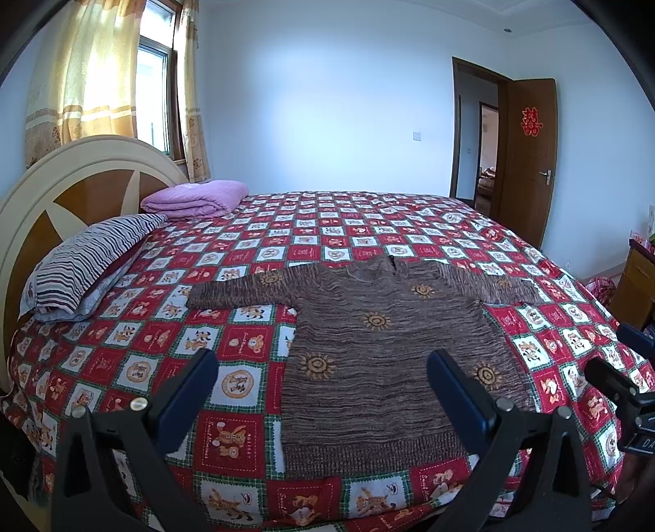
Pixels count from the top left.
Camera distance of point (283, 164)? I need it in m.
roughly 2.20 m
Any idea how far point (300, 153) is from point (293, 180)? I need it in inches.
roughly 11 in
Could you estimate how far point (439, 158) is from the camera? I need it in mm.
roughly 2166 mm
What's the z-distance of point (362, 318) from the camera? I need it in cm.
roughly 47 cm
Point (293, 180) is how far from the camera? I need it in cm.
roughly 228 cm
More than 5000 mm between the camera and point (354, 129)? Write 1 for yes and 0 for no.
0
